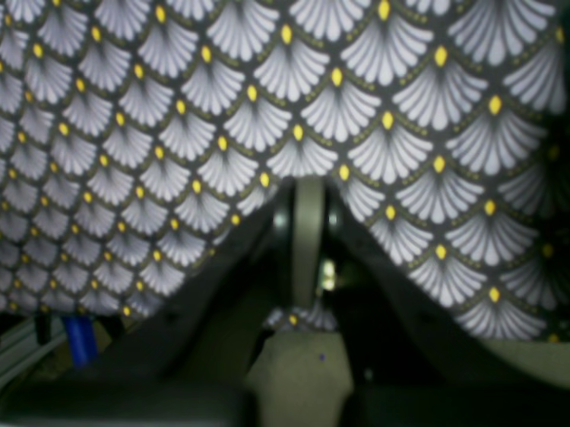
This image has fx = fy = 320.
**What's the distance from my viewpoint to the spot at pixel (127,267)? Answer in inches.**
about 8.2 inches

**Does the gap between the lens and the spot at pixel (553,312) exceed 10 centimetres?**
yes

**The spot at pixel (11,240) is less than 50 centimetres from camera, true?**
yes

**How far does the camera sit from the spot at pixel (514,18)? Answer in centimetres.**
about 10.7 centimetres

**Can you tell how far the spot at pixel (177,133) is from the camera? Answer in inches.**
about 6.5 inches

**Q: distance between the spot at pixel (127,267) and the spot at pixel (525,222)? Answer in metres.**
about 0.216 metres

